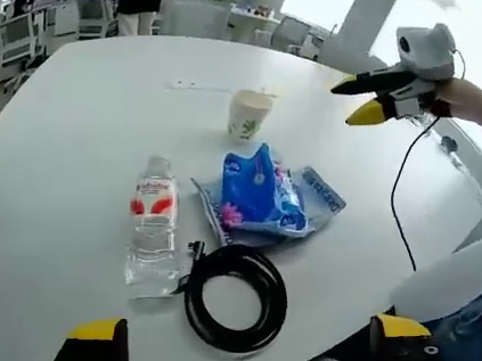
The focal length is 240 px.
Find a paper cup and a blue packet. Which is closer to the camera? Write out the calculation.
Paper cup: pixel (248, 115), depth: about 36.2 cm
Blue packet: pixel (264, 196), depth: about 30.0 cm
Depths: 30.0 < 36.2
Closer: blue packet
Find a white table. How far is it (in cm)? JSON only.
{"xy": [59, 162], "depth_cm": 27.6}
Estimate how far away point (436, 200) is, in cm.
56.9
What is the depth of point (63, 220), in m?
0.231
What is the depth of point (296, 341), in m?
0.235
